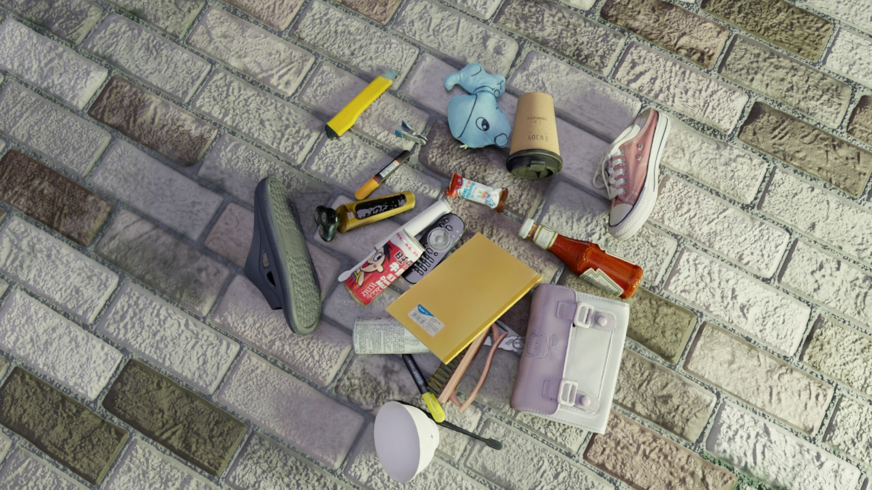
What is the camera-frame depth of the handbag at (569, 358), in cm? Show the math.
Opposite edges: (583, 292), (556, 421)
Actual size parallel to the image plane ~ 20.0 cm
Size in pixels = sqrt((583 - 556)**2 + (421 - 292)**2) = 132 px
Focal length ~ 630 px
Distance from the camera = focal length * actual size / size in pixels = 630 * 20.0 / 132 = 95.5 cm
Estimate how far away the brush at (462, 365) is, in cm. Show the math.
Opposite edges: (498, 325), (440, 404)
Actual size parallel to the image plane ~ 15.1 cm
Size in pixels = sqrt((498 - 440)**2 + (404 - 325)**2) = 98 px
Distance from the camera = focal length * actual size / size in pixels = 630 * 15.1 / 98 = 97.1 cm
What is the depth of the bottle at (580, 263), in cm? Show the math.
Opposite edges: (521, 224), (639, 285)
Actual size parallel to the image plane ~ 21.5 cm
Size in pixels = sqrt((639 - 521)**2 + (285 - 224)**2) = 133 px
Distance from the camera = focal length * actual size / size in pixels = 630 * 21.5 / 133 = 101.8 cm
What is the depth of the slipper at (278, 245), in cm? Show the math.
Opposite edges: (258, 182), (308, 333)
Actual size parallel to the image plane ~ 25.5 cm
Size in pixels = sqrt((308 - 258)**2 + (333 - 182)**2) = 159 px
Distance from the camera = focal length * actual size / size in pixels = 630 * 25.5 / 159 = 101.0 cm
